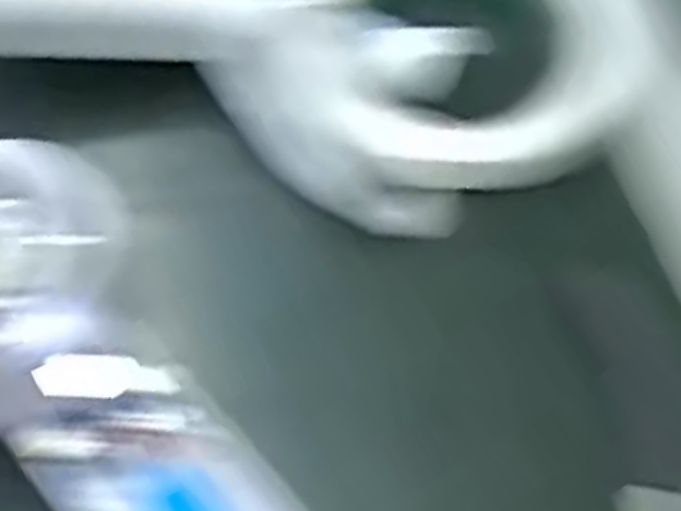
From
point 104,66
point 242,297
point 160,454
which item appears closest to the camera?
point 160,454

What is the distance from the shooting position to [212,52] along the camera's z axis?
0.33 m

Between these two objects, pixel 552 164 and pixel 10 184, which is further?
pixel 552 164

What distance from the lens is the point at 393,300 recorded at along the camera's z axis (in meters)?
0.31

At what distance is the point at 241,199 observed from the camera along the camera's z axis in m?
0.32

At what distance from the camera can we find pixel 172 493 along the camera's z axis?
0.791ft

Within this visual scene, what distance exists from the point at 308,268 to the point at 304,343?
0.074ft

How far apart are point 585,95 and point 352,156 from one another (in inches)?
2.84

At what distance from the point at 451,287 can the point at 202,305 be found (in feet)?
0.24

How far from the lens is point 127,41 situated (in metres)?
0.32

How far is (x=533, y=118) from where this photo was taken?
0.32m

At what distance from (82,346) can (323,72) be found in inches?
4.82

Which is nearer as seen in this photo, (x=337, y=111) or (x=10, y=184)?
(x=10, y=184)

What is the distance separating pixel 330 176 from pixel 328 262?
0.03 m

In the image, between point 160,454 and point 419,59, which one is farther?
point 419,59

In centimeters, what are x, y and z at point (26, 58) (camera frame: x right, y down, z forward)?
(-10.0, -6.3, 32.8)

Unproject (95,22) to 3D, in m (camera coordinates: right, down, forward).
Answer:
(-0.074, -0.071, 0.315)

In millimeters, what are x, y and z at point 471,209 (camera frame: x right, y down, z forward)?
(39, -14, 321)

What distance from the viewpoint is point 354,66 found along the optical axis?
328mm

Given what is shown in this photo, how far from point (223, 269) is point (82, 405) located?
71 millimetres

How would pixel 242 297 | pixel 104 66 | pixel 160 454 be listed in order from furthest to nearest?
pixel 104 66 > pixel 242 297 > pixel 160 454

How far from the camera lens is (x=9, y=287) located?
252 mm

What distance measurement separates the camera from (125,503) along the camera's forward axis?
24.2 centimetres
